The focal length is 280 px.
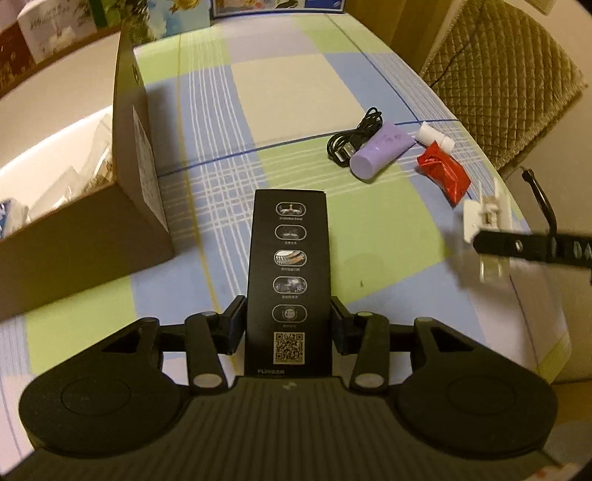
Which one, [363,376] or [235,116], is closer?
[363,376]

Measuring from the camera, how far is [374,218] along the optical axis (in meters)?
0.255

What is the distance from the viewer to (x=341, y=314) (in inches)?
4.53

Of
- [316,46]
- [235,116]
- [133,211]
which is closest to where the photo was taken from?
[133,211]

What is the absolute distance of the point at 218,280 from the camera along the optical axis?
21.8cm

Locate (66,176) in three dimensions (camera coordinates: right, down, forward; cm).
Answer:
(-24.1, -6.3, 22.1)

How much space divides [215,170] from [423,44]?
91.9 centimetres

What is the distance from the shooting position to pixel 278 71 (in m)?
0.336

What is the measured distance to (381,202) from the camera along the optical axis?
26.3 centimetres

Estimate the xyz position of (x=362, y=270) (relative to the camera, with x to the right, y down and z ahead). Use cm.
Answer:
(6.3, 3.1, 23.2)

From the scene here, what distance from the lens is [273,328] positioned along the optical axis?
12.3 centimetres

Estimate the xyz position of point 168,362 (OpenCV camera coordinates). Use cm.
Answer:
(-9.5, 10.0, 18.5)

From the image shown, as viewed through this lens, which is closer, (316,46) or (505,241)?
(505,241)

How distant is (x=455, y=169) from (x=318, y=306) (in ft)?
0.778

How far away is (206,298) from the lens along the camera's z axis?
21.1 centimetres

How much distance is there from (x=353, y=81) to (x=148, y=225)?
0.331m

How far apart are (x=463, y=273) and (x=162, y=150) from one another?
34.1 cm

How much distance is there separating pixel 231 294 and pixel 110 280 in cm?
11.1

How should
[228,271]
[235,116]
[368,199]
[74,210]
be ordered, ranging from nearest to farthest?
[74,210] → [228,271] → [368,199] → [235,116]

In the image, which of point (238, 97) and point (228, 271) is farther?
point (238, 97)

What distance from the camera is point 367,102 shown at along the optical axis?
326 mm

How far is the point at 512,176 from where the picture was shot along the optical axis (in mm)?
647

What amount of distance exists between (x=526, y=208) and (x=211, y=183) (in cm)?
90.6
